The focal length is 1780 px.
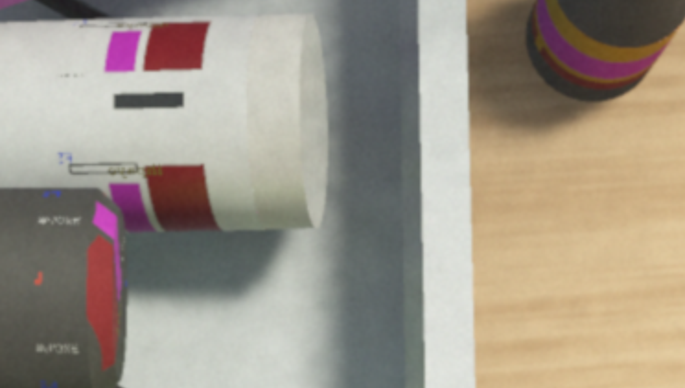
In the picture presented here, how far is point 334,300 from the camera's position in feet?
1.88

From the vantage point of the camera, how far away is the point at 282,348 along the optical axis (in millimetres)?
568

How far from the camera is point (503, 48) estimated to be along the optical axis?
1.964ft

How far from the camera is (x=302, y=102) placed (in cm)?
50.9

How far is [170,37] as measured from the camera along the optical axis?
51.6 centimetres

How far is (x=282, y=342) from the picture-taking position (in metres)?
0.57

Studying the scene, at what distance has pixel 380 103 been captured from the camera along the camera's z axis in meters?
0.59
